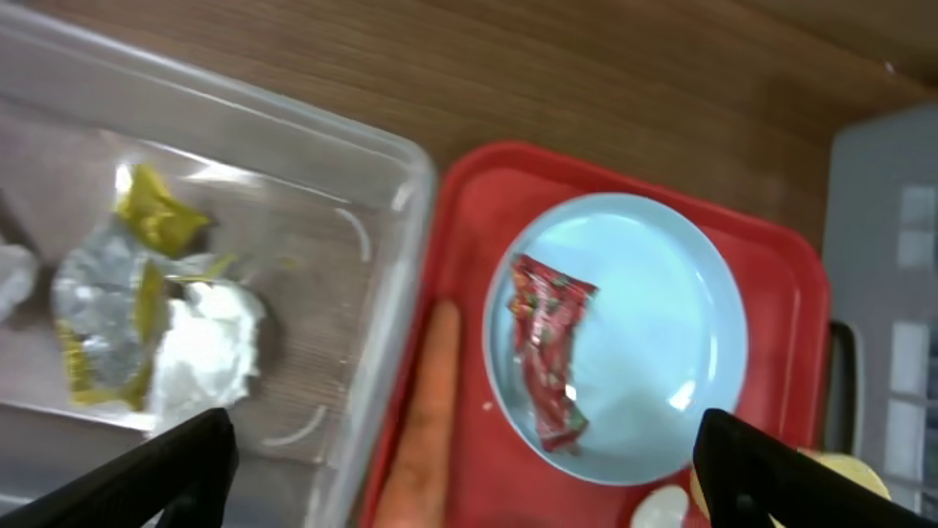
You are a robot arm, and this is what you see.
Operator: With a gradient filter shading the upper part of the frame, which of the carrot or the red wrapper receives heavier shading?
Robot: The red wrapper.
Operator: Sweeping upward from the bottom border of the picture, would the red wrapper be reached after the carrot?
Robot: Yes.
